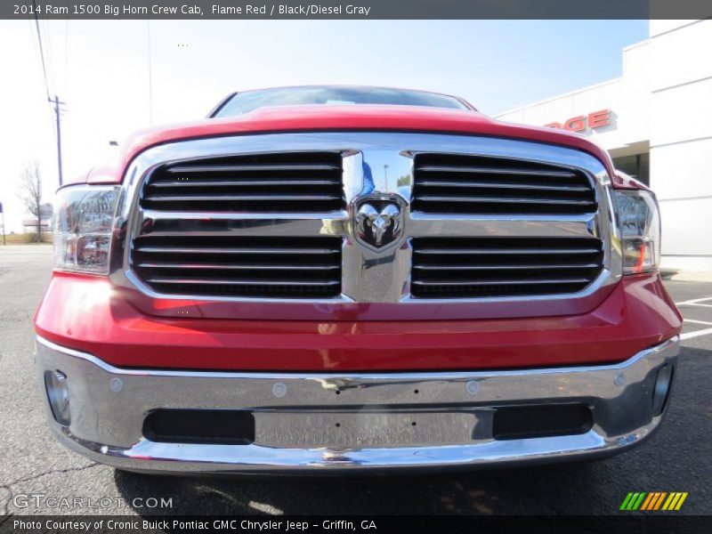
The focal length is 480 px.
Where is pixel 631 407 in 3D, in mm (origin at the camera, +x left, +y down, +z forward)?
(-875, 446, 1516)

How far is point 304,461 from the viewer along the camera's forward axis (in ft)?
4.51

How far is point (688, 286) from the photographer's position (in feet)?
32.4

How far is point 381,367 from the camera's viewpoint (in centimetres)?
140

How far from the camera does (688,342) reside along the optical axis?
4.58 m

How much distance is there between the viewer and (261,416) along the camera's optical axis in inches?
54.7

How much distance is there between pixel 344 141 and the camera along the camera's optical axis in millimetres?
1487

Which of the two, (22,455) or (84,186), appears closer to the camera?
(84,186)

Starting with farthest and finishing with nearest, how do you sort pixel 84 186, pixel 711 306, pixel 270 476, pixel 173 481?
pixel 711 306
pixel 173 481
pixel 84 186
pixel 270 476

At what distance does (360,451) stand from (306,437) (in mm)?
164

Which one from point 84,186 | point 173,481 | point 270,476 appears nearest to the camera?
point 270,476

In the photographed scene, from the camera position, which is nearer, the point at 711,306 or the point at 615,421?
the point at 615,421

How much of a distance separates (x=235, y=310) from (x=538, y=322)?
958 millimetres

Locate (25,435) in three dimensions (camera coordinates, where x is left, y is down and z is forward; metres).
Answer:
(1.78, 0.91, 2.56)

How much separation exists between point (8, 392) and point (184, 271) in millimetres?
2669

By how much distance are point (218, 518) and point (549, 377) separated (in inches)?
51.5

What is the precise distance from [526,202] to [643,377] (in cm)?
67

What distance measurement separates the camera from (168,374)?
54.2 inches

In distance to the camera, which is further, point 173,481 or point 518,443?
point 173,481

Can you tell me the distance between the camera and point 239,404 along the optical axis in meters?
1.38

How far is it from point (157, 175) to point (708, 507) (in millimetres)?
2409

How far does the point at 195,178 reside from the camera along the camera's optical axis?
1.53 m

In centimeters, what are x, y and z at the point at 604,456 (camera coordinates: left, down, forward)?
(-79, 60, 151)
